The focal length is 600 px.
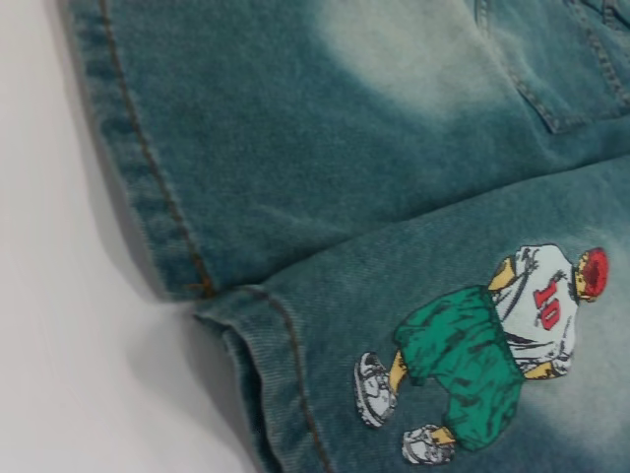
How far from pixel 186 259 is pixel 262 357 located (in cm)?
4.1

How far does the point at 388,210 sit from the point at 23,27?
153 millimetres

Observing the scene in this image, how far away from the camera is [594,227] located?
0.304 meters

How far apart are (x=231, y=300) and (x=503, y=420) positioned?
0.389 feet

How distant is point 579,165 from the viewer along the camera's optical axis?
347 mm

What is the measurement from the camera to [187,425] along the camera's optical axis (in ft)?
0.598

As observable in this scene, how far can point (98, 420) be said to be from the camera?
0.170m

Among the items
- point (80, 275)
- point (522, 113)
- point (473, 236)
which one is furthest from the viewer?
point (522, 113)

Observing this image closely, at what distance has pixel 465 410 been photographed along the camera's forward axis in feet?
0.741

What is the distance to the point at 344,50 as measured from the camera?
0.284 metres

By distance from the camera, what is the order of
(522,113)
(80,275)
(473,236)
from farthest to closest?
(522,113), (473,236), (80,275)

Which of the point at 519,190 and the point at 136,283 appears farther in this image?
the point at 519,190

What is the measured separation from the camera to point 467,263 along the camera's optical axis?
24.8 cm

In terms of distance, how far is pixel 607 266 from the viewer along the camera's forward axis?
0.985ft

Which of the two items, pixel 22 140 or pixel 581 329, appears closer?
pixel 22 140

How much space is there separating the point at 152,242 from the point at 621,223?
25.0 cm

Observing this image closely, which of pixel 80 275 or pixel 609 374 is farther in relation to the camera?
pixel 609 374

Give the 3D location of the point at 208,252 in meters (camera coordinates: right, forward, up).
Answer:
(-0.034, 0.202, -0.004)

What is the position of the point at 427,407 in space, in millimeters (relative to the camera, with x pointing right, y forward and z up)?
(43, 218, -60)

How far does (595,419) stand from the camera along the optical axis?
0.259m

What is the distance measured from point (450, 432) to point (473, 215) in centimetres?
9.3

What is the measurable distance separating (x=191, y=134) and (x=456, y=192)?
129mm

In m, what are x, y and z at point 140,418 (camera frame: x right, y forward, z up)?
(-0.049, 0.177, -0.052)
